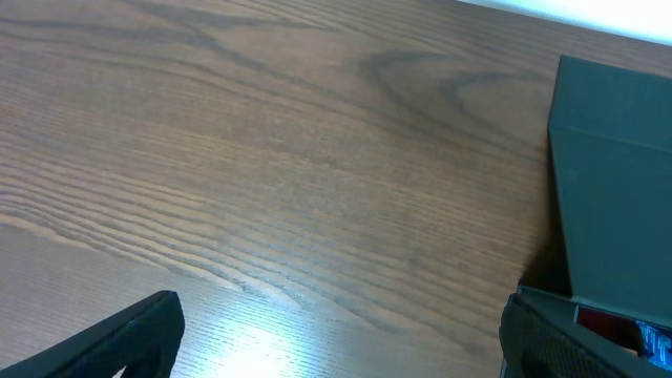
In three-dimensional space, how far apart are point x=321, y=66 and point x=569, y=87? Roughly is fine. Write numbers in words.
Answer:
Twenty-six centimetres
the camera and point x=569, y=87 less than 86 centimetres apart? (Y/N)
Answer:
Y
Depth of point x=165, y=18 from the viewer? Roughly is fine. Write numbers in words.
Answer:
Thirty-eight centimetres
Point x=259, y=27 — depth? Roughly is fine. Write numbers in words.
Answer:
Thirty-seven centimetres
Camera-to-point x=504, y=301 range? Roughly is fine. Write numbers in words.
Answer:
Thirty-three centimetres
